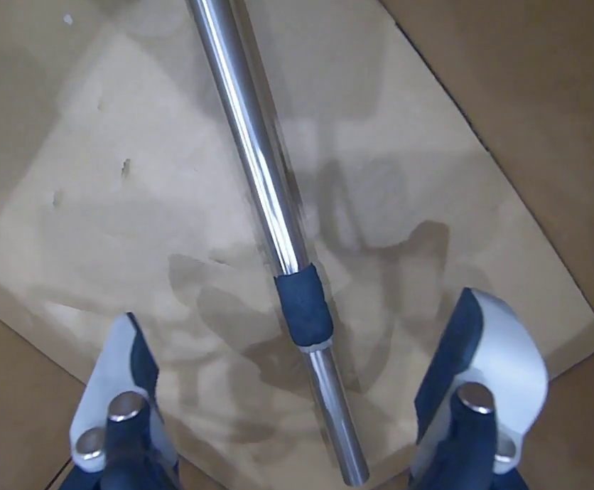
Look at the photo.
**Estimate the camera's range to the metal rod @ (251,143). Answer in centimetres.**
It's about 12.9 cm away.

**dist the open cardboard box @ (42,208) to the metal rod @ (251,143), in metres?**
Roughly 0.100 m in a straight line.

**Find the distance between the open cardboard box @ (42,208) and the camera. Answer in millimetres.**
Somewhere near 153 mm.

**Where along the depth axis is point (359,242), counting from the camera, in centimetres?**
Its depth is about 15.0 cm.

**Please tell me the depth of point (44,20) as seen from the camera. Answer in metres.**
Its depth is about 0.134 m.

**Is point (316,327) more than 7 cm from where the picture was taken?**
yes

